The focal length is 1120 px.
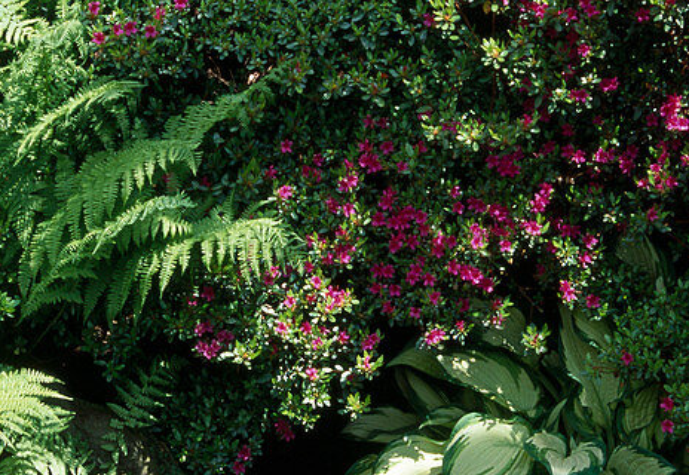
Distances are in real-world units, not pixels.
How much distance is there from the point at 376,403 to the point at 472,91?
1158mm

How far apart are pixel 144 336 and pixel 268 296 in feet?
1.76

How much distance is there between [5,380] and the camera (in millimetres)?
3145

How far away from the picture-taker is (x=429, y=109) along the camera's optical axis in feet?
11.4

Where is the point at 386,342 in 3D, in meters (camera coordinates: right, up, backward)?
(0.14, -0.36, -3.97)

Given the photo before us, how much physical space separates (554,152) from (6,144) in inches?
67.4

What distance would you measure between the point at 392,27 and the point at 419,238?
68 centimetres

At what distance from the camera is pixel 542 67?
134 inches

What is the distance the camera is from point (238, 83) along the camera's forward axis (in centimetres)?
373

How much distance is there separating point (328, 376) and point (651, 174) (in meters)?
1.11

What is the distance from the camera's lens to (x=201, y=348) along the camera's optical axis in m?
3.43

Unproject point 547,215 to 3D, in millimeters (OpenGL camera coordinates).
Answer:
(616, 72, -3578)

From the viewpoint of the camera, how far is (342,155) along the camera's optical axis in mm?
3539

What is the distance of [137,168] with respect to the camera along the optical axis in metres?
3.24

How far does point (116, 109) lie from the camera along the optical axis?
3.44 metres

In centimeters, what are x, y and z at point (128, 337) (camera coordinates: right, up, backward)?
(-69, -32, -358)

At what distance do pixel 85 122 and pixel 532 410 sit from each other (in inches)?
65.5

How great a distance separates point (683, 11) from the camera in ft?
10.8
